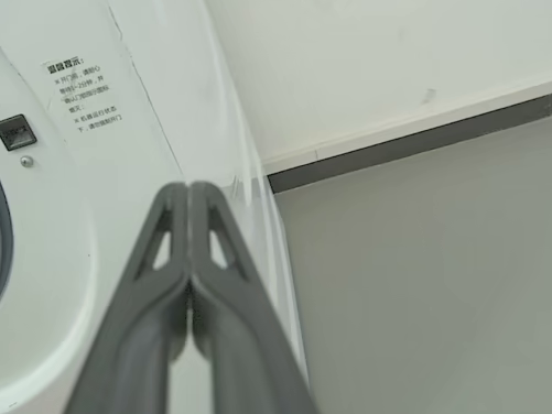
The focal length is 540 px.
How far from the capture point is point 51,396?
468 mm

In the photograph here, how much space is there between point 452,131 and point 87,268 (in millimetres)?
787

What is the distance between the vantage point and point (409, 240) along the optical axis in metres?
0.89

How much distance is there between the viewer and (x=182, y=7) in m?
0.55

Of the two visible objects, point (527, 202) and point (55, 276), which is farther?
point (527, 202)

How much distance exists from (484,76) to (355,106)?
0.21 metres

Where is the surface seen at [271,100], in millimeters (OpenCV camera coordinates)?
(-9, -190, 975)

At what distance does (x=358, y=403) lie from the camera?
2.245ft

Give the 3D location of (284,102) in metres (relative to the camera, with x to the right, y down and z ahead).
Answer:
(0.014, -0.186, 0.979)

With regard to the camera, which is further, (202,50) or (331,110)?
(331,110)

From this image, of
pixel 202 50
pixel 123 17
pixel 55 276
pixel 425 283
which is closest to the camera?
pixel 123 17

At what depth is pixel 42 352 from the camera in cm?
46.5

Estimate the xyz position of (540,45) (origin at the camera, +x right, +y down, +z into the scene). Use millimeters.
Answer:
(425, -265, 949)

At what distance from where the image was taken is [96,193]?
35.4 centimetres

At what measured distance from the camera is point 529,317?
2.360 feet

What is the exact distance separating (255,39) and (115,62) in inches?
25.26

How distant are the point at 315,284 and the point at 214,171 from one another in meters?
0.45

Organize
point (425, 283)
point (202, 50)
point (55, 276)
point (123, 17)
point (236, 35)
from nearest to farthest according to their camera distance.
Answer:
point (123, 17), point (55, 276), point (202, 50), point (425, 283), point (236, 35)

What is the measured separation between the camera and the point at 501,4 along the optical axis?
0.91 metres

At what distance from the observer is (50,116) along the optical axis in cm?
31.9

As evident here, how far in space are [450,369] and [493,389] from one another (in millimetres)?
50

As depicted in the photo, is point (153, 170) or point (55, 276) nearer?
point (153, 170)

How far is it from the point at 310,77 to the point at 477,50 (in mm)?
272
